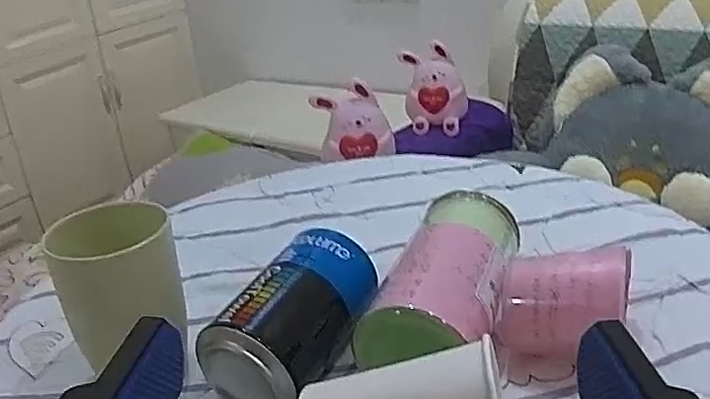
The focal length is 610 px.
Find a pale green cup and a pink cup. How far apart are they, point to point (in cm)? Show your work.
Pale green cup: at (137, 279), depth ≈ 29.5 cm
Pink cup: at (554, 296), depth ≈ 30.3 cm
Offset across the image ≈ 21.6 cm
Depth offset = 30.3 − 29.5 = 0.8 cm
Straight-line distance = √(offset across the image² + depth offset²) = √(21.6² + 0.8²) = 21.6 cm
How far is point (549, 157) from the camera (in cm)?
99.7
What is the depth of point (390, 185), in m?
0.56
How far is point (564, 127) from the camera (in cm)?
99.3
